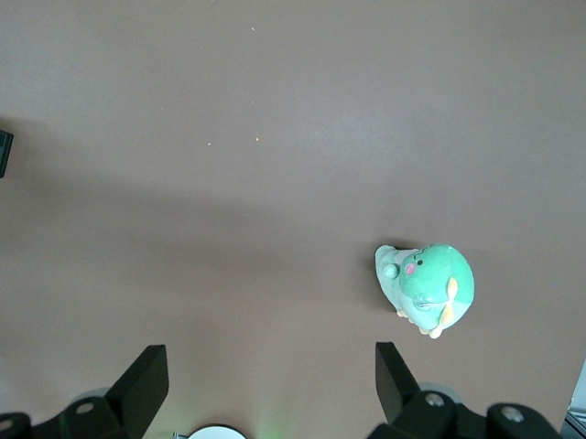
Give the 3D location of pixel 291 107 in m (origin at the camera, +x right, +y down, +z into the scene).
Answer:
(-0.006, -0.193, 0.603)

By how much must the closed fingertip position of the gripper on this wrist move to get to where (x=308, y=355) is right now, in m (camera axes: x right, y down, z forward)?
(0.036, 0.199, 0.517)

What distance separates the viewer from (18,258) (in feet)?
2.116

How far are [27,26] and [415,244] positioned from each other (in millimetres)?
755

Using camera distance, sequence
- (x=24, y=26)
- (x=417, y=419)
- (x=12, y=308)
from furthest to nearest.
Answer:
(x=12, y=308) → (x=24, y=26) → (x=417, y=419)

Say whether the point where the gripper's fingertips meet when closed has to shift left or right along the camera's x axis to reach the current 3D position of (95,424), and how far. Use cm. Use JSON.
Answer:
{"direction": "left", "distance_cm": 4.4}

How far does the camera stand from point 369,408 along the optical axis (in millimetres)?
701

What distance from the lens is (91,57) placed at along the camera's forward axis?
0.587 metres

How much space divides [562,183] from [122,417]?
0.751 m

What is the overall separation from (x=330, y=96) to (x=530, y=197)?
0.402m

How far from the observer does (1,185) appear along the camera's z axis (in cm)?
62.2

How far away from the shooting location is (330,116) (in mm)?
605

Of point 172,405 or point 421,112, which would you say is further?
point 172,405

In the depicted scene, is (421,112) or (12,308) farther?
(12,308)

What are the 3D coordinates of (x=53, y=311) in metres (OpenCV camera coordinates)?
(-0.457, 0.171, 0.664)

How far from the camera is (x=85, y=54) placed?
58.6 cm

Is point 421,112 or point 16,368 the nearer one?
point 421,112

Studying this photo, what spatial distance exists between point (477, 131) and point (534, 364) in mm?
469

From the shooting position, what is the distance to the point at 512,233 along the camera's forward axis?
0.642 m

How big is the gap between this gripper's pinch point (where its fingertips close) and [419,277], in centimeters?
37.1

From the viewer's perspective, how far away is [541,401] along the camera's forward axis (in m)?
0.701

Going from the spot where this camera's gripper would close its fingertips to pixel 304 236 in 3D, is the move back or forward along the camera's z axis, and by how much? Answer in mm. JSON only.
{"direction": "forward", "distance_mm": 477}

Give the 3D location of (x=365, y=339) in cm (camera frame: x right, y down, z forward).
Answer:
(13.5, 22.7, 67.6)

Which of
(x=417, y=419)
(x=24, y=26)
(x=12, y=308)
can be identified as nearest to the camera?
(x=417, y=419)

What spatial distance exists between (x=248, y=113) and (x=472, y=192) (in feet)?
1.368

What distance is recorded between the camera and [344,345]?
0.677 meters

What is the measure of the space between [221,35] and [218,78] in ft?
0.224
